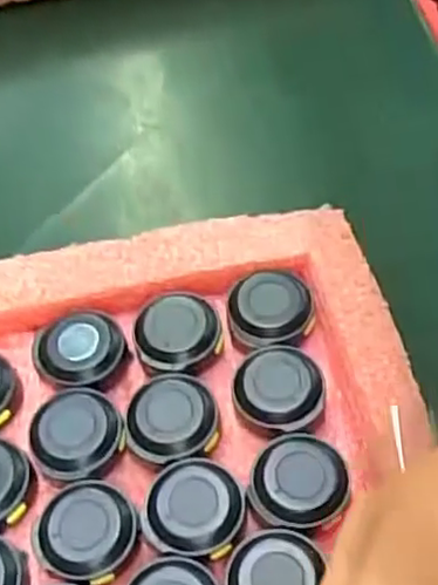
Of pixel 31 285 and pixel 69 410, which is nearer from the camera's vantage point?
pixel 69 410

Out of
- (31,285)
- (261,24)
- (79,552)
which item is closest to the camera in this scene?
(79,552)

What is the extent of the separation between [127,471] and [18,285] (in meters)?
0.08

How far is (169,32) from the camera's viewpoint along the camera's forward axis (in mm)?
515

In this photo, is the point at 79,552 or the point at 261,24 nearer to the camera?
the point at 79,552

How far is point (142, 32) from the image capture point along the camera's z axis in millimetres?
512

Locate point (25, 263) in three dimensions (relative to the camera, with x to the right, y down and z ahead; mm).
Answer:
(-68, -10, 273)

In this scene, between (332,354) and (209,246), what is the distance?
0.06 meters

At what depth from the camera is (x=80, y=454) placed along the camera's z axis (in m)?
0.23

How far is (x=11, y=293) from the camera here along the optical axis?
266 mm

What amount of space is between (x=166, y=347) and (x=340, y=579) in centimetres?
11.9

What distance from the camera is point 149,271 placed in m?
0.27

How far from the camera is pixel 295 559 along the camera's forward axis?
0.681 feet

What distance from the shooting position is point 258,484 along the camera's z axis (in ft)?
0.73

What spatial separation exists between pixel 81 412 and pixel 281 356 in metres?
0.07

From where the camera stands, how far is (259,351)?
9.85 inches

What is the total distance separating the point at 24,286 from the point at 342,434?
119 mm

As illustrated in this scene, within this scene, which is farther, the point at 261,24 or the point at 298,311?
the point at 261,24

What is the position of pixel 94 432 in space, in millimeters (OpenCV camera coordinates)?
(-38, 43, 233)

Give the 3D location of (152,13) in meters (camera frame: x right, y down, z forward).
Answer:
(-0.042, -0.176, 0.510)

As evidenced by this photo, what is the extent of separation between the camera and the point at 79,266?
0.887 ft

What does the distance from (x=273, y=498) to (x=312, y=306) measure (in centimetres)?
7.1

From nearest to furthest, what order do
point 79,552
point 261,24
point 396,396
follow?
point 79,552, point 396,396, point 261,24
